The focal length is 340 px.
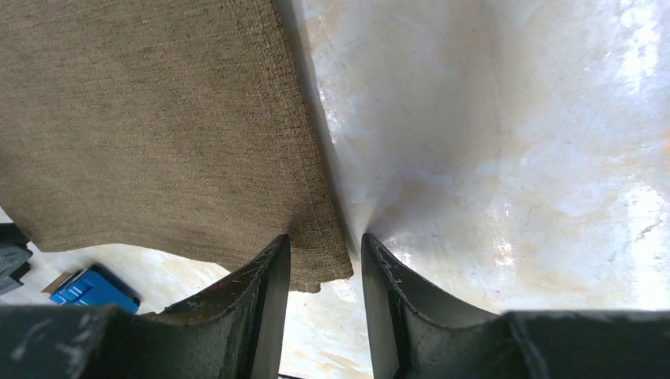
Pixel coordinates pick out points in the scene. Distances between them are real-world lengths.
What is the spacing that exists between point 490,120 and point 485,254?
0.057 m

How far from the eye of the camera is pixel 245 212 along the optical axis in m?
0.159

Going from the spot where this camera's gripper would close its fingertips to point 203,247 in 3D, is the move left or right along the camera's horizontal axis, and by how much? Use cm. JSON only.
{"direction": "left", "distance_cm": 7.2}

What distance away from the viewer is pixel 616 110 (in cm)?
8.5

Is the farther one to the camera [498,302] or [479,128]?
[498,302]

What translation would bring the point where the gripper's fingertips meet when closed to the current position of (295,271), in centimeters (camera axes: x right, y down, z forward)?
(-1.5, 1.8, 1.8)

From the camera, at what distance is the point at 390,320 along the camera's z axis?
0.250ft

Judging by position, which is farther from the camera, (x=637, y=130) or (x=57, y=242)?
(x=57, y=242)

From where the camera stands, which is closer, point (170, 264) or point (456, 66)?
point (456, 66)

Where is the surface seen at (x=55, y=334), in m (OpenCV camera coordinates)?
(-0.026, 0.013, 0.031)

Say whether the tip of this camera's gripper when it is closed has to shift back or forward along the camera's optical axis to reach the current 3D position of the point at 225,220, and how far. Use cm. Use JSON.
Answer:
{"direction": "forward", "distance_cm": 2.1}

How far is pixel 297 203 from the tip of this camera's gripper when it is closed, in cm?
2.1

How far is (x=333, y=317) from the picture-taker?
0.206m

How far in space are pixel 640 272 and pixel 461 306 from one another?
0.268 ft

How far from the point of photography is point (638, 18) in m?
0.073

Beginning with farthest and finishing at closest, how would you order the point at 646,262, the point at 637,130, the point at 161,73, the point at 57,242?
the point at 57,242
the point at 161,73
the point at 646,262
the point at 637,130

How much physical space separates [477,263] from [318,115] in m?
0.084

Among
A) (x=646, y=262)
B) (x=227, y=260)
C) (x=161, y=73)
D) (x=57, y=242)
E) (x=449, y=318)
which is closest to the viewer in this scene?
(x=449, y=318)

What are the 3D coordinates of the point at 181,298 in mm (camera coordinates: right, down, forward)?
(-127, 88, 281)

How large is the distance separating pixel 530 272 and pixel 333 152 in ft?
0.283

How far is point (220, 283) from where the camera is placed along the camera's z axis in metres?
0.090

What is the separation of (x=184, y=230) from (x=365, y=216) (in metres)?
0.111

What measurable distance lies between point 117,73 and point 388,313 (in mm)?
138

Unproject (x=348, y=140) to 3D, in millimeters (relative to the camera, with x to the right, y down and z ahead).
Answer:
(4, -18, 121)

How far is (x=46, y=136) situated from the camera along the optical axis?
0.183 meters

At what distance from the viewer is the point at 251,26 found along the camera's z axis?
103 millimetres

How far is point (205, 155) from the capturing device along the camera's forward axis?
0.146 meters
